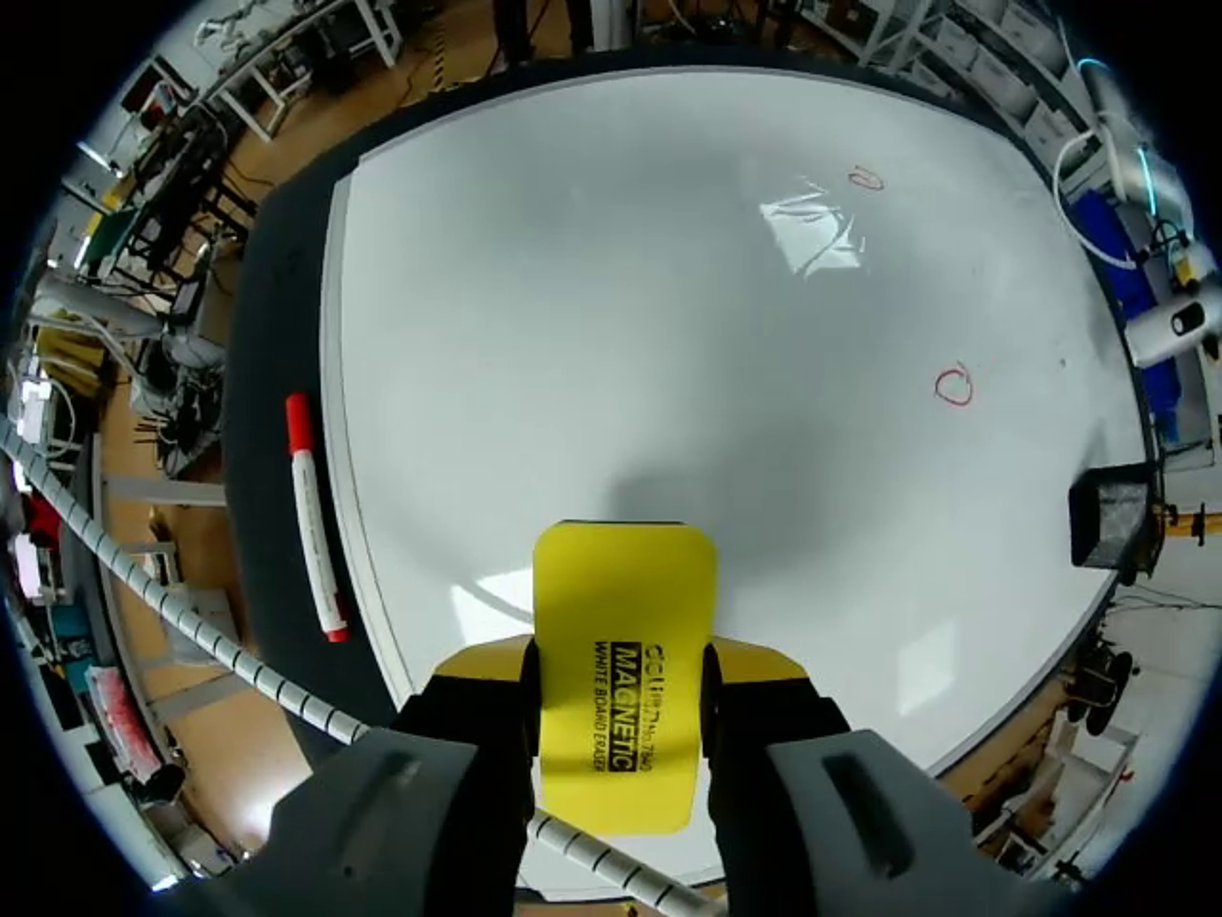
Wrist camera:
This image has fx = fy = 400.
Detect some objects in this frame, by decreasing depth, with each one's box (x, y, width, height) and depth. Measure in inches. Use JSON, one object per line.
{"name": "whiteboard", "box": [321, 69, 823, 701], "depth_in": 7.2}
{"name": "red and white marker", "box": [286, 394, 62, 248], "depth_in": 6.8}

